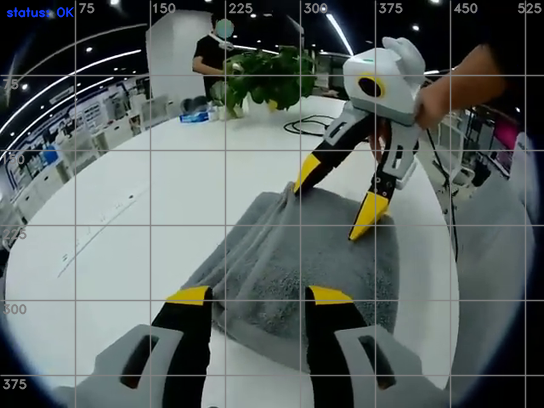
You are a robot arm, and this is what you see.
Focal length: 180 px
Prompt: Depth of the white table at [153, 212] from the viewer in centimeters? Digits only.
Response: 25.7

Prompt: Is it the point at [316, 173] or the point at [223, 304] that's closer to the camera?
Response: point at [223, 304]

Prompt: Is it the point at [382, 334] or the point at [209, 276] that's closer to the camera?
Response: point at [382, 334]

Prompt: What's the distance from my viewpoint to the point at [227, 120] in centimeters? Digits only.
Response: 66.8

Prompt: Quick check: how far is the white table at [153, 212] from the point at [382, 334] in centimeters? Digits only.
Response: 31.7

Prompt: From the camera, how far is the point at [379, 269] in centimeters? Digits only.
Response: 13.6

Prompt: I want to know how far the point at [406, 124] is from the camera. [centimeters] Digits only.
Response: 12.8

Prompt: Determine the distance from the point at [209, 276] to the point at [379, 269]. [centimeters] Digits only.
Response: 15.6

